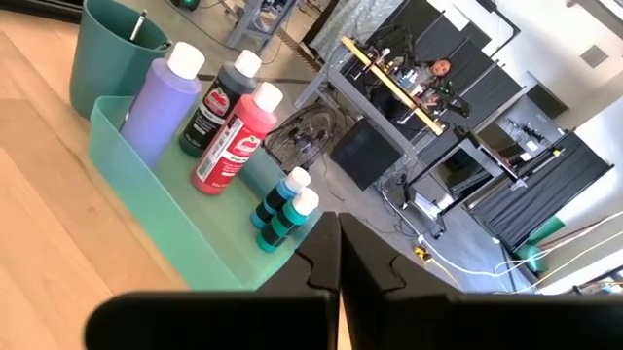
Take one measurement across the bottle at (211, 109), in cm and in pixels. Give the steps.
Physical size: about 16.4 cm
Endpoints: (182, 147), (256, 55)
Apparent size = sqrt((256 - 182)^2 + (147 - 55)^2) = 118 px
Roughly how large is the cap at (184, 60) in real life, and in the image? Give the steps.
Physical size: about 3.1 cm
Endpoints: (177, 75), (193, 46)
Apparent size = sqrt((193 - 177)^2 + (75 - 46)^2) = 33 px
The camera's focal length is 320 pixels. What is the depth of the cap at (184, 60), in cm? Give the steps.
Depth = focal length * physical size / apparent size = 320 * 3.1 / 33 = 30.1 cm
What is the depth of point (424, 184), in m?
3.823
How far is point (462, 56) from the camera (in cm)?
435.9
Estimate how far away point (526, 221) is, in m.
4.703
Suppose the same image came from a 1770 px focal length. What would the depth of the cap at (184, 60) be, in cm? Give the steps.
Depth = focal length * physical size / apparent size = 1770 * 3.1 / 33 = 166.3 cm
